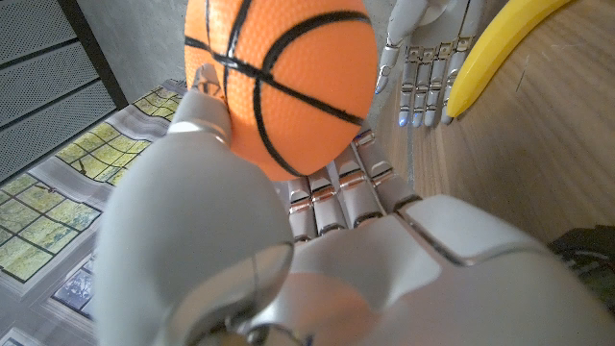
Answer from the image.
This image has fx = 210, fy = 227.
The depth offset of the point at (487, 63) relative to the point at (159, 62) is -84.1 cm.
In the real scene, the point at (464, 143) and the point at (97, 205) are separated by 75.8 cm, point to point.
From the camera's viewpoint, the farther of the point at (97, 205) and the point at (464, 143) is the point at (97, 205).
